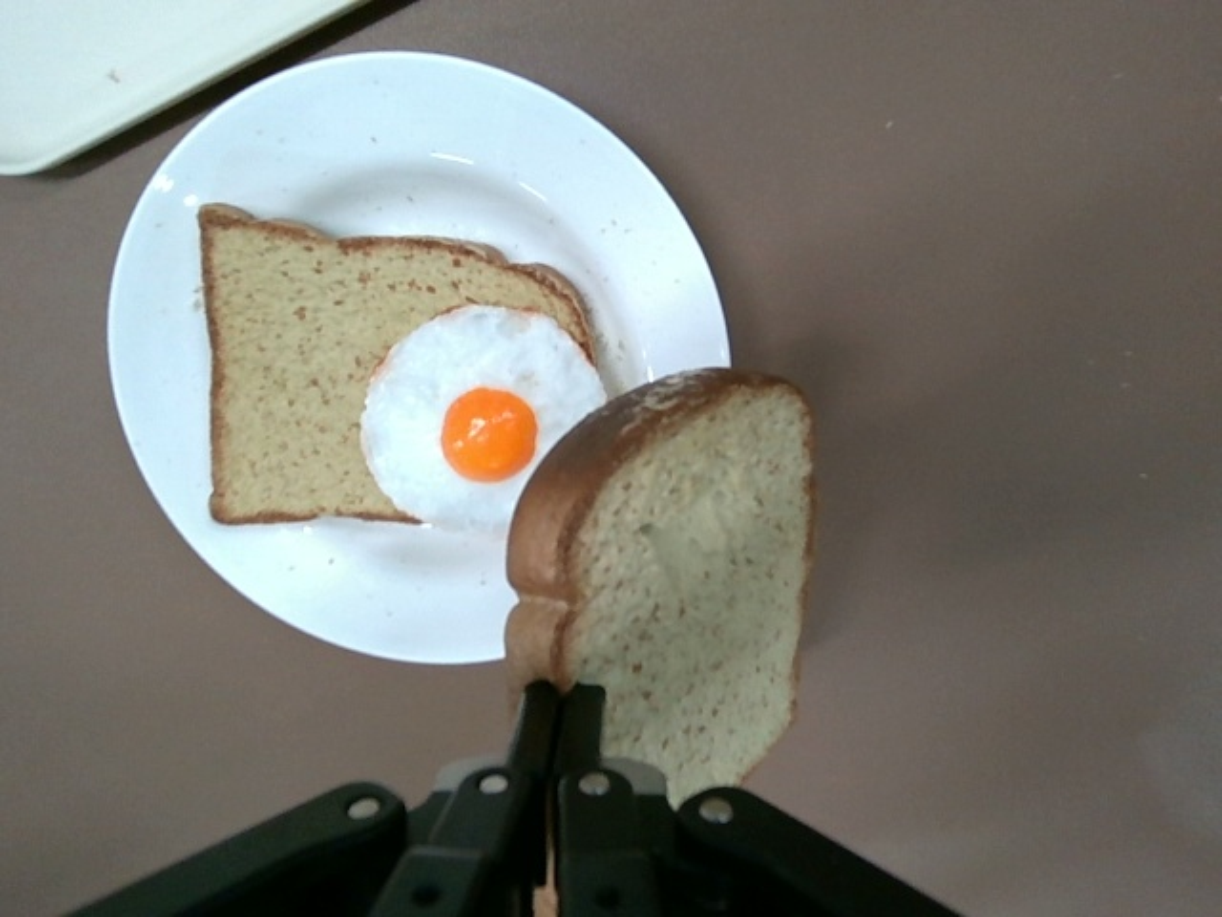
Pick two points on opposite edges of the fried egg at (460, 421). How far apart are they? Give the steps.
Real size ≈ 9.0 cm
Endpoints: (395, 506), (543, 316)
Apparent size = √((543 − 395)² + (506 − 316)²) = 241 px
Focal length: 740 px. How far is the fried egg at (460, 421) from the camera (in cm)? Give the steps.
Depth = focal length × real size / apparent size = 740 × 9.0 / 241 = 27.6 cm
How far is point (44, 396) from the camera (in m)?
0.303
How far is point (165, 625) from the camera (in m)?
0.336
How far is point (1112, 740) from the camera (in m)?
0.350
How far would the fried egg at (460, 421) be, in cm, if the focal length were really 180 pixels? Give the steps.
Depth = focal length × real size / apparent size = 180 × 9.0 / 241 = 6.7 cm
